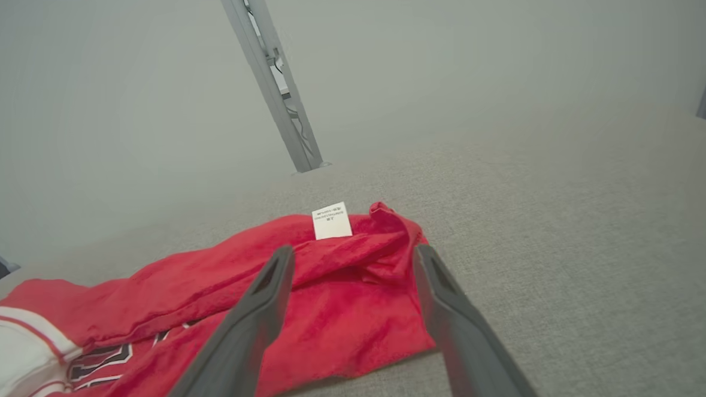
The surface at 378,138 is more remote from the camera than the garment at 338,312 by 55.3 cm.
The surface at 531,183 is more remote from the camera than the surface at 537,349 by 10.9 cm.
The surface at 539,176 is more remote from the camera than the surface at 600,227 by 6.1 cm.
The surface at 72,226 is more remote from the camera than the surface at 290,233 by 57.4 cm.
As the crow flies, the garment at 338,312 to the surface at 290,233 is 6.9 cm.
